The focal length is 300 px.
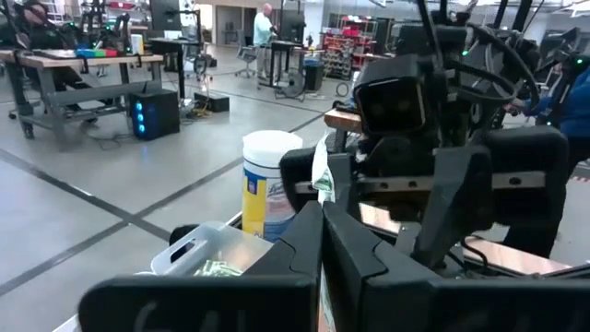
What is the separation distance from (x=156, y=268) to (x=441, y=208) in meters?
0.396

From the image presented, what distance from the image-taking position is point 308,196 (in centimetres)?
25.3

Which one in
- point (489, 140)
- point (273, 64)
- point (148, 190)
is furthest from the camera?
point (273, 64)

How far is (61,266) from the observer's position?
1.572 meters

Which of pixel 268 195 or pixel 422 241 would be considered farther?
pixel 268 195

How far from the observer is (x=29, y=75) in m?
2.664

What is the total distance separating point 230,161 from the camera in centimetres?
297.9

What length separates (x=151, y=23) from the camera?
11.420 ft

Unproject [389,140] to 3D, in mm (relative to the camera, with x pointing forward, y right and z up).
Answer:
(224, 69, 21)

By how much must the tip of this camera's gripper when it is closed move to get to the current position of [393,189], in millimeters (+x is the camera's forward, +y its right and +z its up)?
(113, 62, 3)

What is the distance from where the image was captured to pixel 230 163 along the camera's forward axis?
9.624ft

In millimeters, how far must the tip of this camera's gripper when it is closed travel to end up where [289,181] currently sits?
145

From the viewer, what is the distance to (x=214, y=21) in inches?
216.99

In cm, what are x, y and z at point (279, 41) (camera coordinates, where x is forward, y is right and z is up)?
(522.3, -30.1, 221.9)

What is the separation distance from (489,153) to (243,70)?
6308 mm

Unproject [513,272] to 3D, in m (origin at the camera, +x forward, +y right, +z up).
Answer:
(0.544, 0.398, -0.192)

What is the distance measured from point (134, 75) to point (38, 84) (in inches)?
40.29

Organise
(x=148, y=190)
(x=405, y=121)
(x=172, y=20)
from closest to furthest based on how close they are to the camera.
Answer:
(x=405, y=121) → (x=148, y=190) → (x=172, y=20)

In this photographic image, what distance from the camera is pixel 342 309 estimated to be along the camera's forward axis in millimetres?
78

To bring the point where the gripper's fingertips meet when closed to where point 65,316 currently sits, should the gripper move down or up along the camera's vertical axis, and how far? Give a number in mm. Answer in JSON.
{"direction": "down", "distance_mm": 640}

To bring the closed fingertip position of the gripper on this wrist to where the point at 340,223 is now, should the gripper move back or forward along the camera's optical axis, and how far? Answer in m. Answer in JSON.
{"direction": "back", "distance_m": 0.023}

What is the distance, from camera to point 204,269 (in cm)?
51.1

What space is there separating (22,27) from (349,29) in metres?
4.335

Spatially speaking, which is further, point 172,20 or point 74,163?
point 172,20

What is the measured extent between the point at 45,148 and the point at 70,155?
30.1 centimetres

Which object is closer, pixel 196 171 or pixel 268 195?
pixel 268 195

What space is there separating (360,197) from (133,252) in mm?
1838
